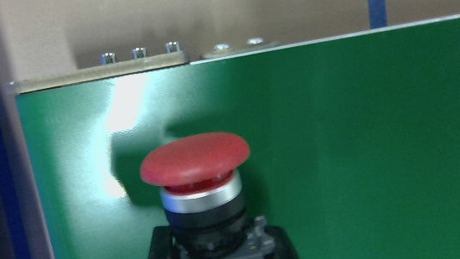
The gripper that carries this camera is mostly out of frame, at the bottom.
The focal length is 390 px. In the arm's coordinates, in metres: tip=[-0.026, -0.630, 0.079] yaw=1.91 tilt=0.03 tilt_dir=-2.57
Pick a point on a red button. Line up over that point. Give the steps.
Red button: at (194, 158)
Going straight down, the gripper lands at: (224, 249)
Gap right in the image: about -0.010 m
Gap up in the image: about 0.043 m
Image right, in the arm's axes = (cos(yaw), sin(yaw)) = (cos(1.91), sin(1.91)) = (-0.333, 0.943)
Image up, in the arm's axes = (-sin(yaw), cos(yaw)) = (-0.943, -0.333)
Move = gap right * image right + gap up * image up = -0.010 * (-0.333, 0.943) + 0.043 * (-0.943, -0.333) = (-0.037, -0.024) m
Goal = tip + move = (-0.026, -0.630) + (-0.037, -0.024) = (-0.063, -0.654) m
Length of the move = sqrt((-0.037)^2 + (-0.024)^2) = 0.044 m
Lined up already (within 0.02 m)? 0.044 >= 0.02, so no
